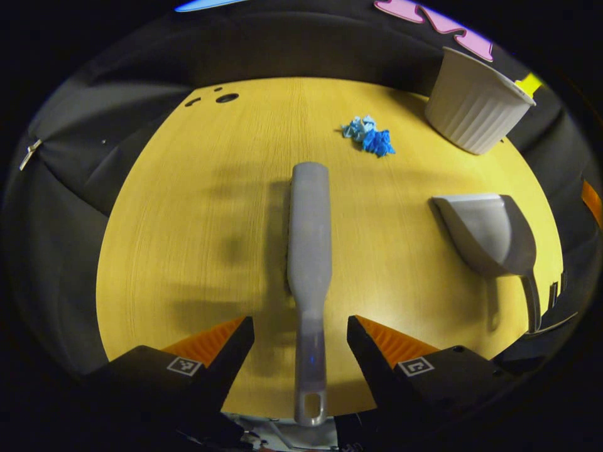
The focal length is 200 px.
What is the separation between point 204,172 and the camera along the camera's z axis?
0.799ft

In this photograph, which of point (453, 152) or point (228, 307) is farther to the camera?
point (453, 152)

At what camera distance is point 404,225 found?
0.219 meters

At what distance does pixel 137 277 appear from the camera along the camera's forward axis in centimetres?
18.2

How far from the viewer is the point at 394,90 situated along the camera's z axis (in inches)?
15.06

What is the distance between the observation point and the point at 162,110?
41.4 centimetres

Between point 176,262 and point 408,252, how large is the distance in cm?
26.3

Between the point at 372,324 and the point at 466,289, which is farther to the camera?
the point at 466,289

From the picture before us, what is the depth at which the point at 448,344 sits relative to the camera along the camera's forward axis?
0.152m

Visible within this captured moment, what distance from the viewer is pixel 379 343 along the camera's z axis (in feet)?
0.285

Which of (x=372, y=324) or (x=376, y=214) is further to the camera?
(x=376, y=214)

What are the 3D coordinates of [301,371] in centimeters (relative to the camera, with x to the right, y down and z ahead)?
(0.0, 10.6, 9.7)

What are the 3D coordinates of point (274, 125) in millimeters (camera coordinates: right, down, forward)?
(-43, -184, 286)

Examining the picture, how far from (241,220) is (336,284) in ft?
0.419

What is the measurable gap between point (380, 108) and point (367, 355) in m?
0.449

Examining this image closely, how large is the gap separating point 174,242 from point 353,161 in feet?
0.848

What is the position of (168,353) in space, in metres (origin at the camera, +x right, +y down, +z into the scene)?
(-0.064, 0.069, 0.062)

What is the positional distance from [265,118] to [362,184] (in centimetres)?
20.9

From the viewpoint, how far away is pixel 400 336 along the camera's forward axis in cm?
9.1

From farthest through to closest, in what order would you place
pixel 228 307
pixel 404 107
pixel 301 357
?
pixel 404 107
pixel 228 307
pixel 301 357

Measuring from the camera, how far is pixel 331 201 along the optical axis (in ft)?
0.753

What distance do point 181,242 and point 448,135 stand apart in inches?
19.37

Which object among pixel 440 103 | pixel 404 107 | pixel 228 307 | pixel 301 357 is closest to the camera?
pixel 301 357
